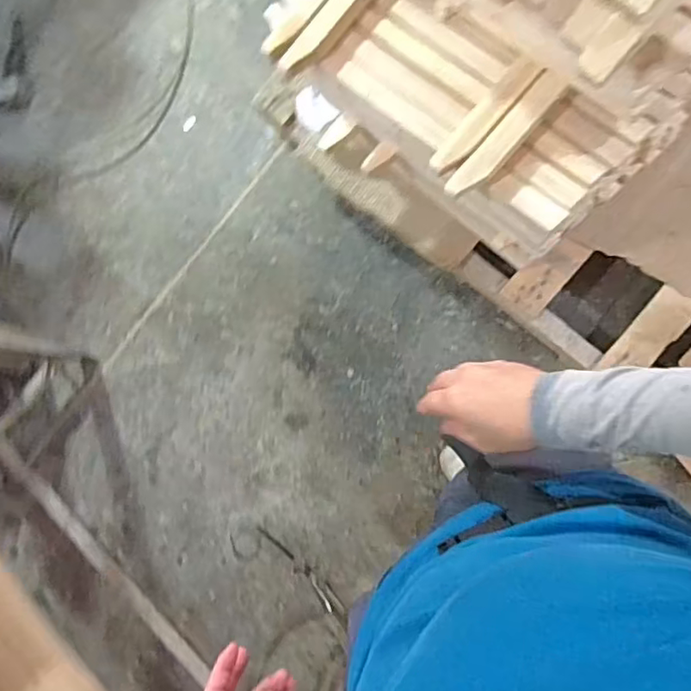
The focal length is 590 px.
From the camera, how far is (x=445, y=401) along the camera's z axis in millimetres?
433

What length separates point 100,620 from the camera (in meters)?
1.42

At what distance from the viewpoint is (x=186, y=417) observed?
137.6 centimetres

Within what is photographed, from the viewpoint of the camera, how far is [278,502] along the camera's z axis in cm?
132.2

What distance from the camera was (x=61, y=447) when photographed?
1453mm

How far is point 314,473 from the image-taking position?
1.32m

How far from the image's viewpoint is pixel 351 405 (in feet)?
4.28

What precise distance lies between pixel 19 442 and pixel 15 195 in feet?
2.09

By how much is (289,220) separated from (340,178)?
0.20 m

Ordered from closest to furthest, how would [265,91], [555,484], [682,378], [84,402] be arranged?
[682,378] → [555,484] → [265,91] → [84,402]

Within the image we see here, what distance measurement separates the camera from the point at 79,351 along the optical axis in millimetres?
1421

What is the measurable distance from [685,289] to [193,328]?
1.05 metres

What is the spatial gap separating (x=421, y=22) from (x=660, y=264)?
25.12 inches

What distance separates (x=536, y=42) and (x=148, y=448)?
114.0cm

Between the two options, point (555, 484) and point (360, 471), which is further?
point (360, 471)

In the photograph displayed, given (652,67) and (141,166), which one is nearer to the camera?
(652,67)

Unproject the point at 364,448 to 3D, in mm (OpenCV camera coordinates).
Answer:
(42, 229, 1298)

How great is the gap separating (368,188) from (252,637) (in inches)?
39.76

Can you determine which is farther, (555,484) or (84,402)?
(84,402)

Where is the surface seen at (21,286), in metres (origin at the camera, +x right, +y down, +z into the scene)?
(-0.826, -0.152, 1.491)

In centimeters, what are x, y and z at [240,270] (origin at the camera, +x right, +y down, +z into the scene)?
(-25.0, -17.8, 139.3)

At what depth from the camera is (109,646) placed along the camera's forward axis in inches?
53.44

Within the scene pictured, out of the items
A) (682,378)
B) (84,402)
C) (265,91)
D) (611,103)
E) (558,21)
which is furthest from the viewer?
(84,402)
